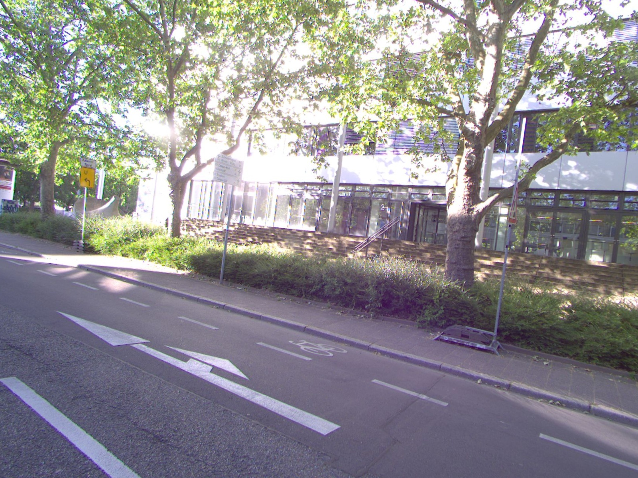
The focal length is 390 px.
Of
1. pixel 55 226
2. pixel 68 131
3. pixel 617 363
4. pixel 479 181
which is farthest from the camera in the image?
pixel 68 131

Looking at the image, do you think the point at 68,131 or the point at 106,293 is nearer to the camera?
the point at 106,293

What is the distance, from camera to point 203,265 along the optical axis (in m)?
12.3

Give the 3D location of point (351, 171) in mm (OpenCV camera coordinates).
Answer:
(2032, -4041, 24531)

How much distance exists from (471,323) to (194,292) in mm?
6476

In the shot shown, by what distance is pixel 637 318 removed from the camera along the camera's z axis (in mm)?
7106

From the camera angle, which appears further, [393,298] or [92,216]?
[92,216]

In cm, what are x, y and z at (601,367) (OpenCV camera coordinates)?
(479, 209, 638)

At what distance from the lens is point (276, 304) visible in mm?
9444

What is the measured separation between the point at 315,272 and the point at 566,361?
5.64 m

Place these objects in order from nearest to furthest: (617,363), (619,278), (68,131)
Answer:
(617,363) → (619,278) → (68,131)

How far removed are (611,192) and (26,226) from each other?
27.2m

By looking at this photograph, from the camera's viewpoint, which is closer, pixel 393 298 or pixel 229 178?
pixel 393 298

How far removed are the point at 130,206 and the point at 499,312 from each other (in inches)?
2195

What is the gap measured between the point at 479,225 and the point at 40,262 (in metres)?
12.7

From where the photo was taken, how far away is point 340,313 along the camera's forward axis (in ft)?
29.6

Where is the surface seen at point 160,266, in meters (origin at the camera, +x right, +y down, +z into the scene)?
(-5.28, 0.89, 13.43)

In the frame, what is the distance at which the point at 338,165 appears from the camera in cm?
2050

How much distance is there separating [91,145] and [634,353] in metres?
24.1

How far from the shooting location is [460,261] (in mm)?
8439

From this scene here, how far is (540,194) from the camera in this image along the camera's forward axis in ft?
74.3

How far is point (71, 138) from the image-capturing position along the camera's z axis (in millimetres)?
21155

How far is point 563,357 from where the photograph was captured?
6718 mm
